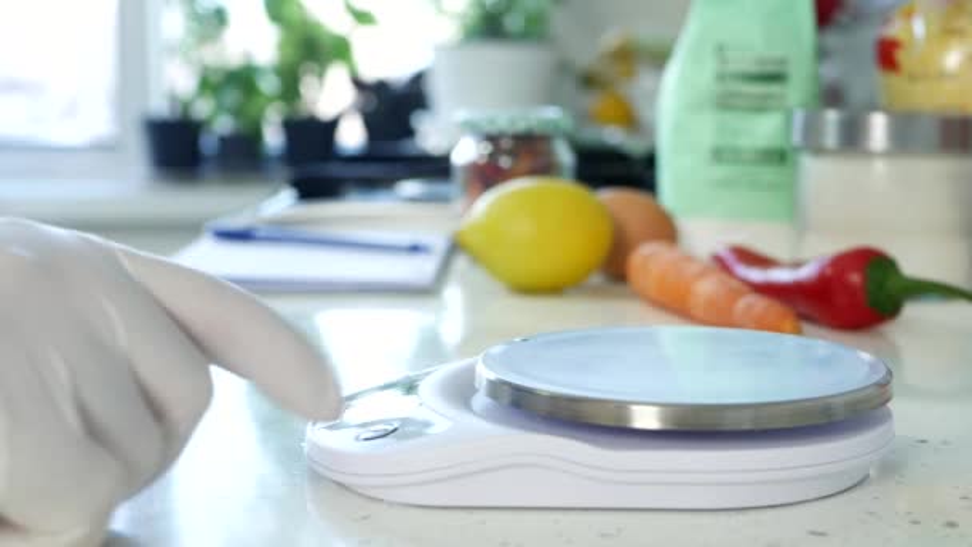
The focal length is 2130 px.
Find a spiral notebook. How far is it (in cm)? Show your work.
Pixel: (323, 261)
Edge pixels: (173, 258), (445, 264)
Size in pixels = √((445 − 173)² + (264 − 258)²) = 272 px
True size ≈ 16.3 cm
Distance = focal length × true size / size in pixels = 2130 × 16.3 / 272 = 127.6 cm
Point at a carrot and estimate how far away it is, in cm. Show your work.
Pixel: (702, 291)
Edge pixels: (629, 261), (800, 330)
Size in pixels = √((800 − 629)² + (330 − 261)²) = 184 px
True size ≈ 9.6 cm
Distance = focal length × true size / size in pixels = 2130 × 9.6 / 184 = 111.1 cm
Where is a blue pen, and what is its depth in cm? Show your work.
Pixel: (310, 239)
Edge pixels: (210, 229), (430, 250)
Size in pixels = √((430 − 210)² + (250 − 229)²) = 221 px
True size ≈ 14.3 cm
Distance = focal length × true size / size in pixels = 2130 × 14.3 / 221 = 137.8 cm
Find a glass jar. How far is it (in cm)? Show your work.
Pixel: (888, 187)
Edge pixels: (795, 143), (971, 229)
Size in pixels = √((971 − 795)² + (229 − 143)²) = 196 px
True size ≈ 10.9 cm
Distance = focal length × true size / size in pixels = 2130 × 10.9 / 196 = 118.5 cm
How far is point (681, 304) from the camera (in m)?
1.13
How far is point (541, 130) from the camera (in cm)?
152.1
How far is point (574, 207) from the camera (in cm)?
123.3
